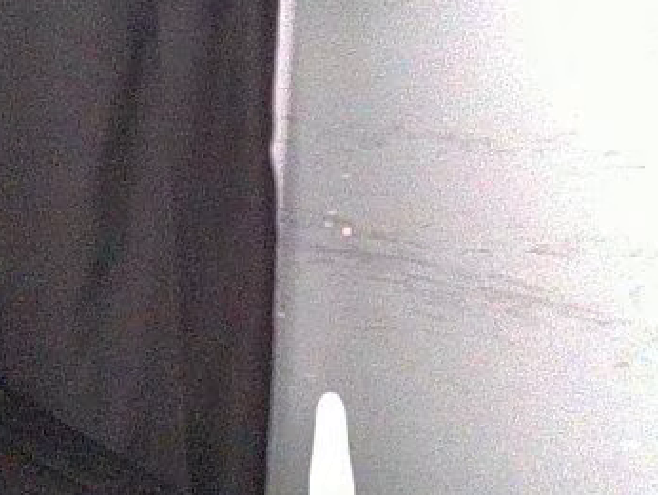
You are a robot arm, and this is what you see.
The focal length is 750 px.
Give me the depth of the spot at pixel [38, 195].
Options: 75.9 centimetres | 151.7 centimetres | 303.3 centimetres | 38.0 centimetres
75.9 centimetres
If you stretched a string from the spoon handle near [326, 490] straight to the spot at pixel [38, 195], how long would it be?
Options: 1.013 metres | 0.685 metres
0.685 metres
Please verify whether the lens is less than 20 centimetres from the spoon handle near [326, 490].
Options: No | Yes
Yes
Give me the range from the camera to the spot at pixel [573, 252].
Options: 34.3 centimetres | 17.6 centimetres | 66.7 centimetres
66.7 centimetres
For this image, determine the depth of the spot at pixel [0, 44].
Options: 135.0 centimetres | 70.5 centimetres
70.5 centimetres
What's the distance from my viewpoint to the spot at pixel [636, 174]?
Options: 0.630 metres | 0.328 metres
0.630 metres
